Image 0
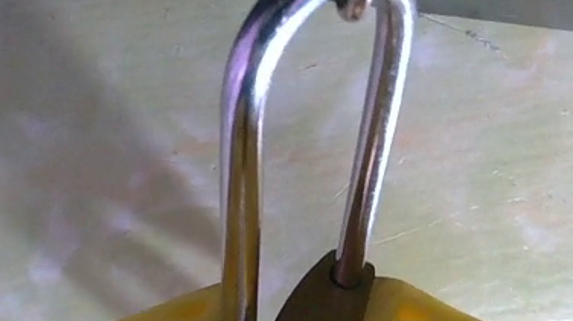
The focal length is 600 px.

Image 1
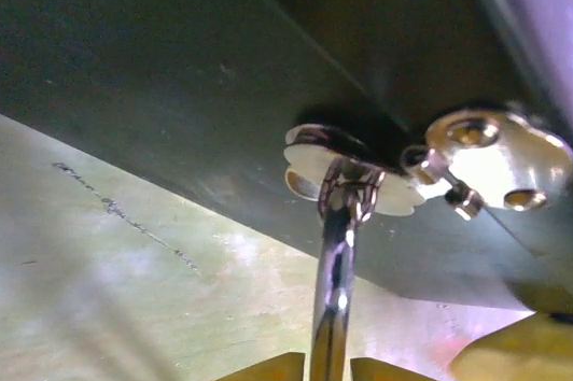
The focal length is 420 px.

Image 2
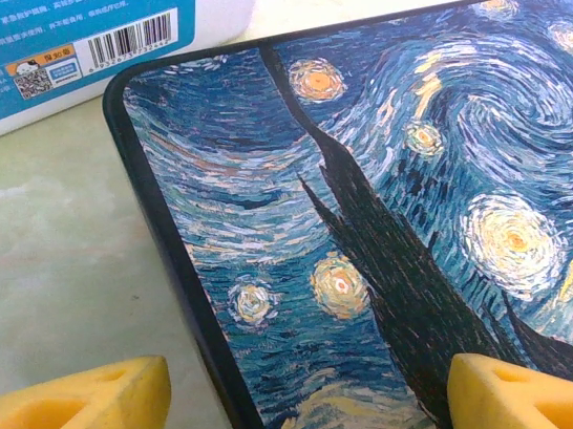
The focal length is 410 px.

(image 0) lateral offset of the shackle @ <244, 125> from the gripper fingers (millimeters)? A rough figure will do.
left 6

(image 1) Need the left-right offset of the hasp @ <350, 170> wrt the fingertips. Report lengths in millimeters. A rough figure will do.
right 3

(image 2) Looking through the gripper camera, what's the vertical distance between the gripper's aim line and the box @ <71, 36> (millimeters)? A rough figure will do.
up 58

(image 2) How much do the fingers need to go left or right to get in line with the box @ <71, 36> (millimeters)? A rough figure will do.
left 92

